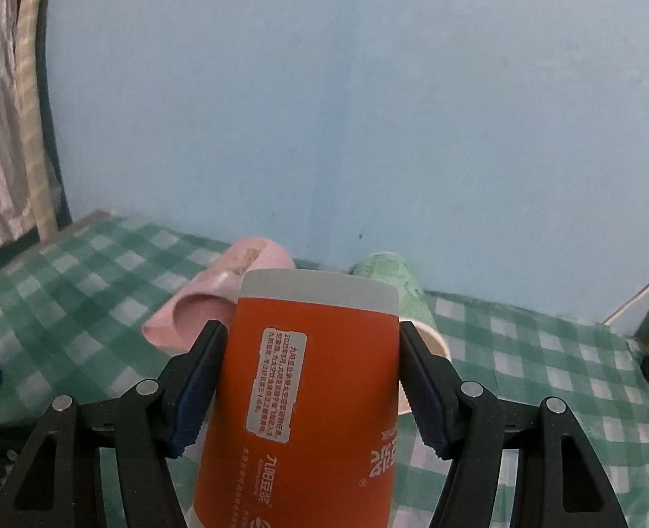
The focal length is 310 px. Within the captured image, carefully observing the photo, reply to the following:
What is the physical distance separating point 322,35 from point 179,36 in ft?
0.566

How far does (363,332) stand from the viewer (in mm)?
87

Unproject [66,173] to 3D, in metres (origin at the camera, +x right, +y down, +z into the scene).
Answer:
(-0.464, -0.158, 0.401)

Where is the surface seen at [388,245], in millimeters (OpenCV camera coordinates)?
(69, -20, 331)

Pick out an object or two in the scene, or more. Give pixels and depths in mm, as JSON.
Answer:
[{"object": "orange paper cup", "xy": [301, 421], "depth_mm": 75}, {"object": "pale blue wall", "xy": [372, 124], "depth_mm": 274}]

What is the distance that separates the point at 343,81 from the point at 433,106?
0.088 metres

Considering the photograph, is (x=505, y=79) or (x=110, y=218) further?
(x=110, y=218)

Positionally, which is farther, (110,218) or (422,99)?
(110,218)

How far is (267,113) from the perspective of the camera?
289mm

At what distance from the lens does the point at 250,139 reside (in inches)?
12.10

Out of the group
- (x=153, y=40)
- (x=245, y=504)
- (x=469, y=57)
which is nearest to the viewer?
(x=245, y=504)

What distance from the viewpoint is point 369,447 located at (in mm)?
79

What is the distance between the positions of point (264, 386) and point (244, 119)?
0.964 feet

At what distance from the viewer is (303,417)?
7.6 cm

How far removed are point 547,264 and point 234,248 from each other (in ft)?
1.098

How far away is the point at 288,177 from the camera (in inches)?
12.57

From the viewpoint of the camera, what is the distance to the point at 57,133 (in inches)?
14.32

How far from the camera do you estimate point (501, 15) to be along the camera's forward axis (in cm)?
18.4
